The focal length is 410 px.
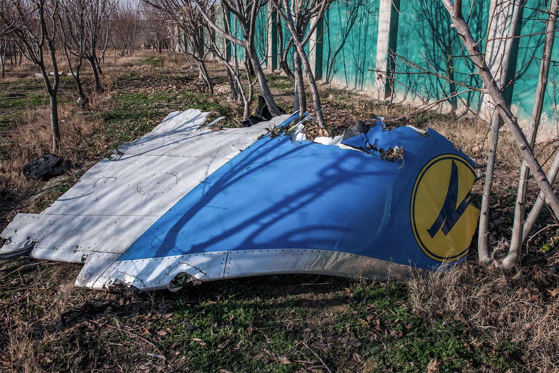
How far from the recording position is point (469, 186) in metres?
4.49

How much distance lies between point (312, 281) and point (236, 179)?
1218 mm

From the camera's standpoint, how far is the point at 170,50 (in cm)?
2759

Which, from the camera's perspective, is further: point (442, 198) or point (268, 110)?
point (268, 110)

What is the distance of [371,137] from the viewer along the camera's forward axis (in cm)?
413

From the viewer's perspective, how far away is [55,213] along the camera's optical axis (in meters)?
4.38

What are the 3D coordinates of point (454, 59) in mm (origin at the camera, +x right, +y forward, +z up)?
(3833, 9023, 2778)

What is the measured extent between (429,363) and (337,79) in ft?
38.3

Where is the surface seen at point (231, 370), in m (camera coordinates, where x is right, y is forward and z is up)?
(-0.33, 2.85, -1.28)

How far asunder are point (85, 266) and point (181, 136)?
2.48 metres

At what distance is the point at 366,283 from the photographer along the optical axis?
361cm

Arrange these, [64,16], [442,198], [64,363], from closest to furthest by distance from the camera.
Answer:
[64,363], [442,198], [64,16]

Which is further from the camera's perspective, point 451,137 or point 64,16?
point 64,16

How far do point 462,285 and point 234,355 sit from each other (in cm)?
207

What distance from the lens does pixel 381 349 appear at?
3037 millimetres

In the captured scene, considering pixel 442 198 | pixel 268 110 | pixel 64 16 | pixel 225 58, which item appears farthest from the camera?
pixel 64 16

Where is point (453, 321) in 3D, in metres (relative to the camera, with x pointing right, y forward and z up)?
(1.41, 3.33, -1.09)

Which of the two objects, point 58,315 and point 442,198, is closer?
point 58,315

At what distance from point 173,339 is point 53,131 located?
5767mm

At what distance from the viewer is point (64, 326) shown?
325 centimetres

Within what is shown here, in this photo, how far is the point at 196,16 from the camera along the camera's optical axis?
8.64m

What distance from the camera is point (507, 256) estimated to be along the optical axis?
12.4 feet

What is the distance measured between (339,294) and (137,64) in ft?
72.8
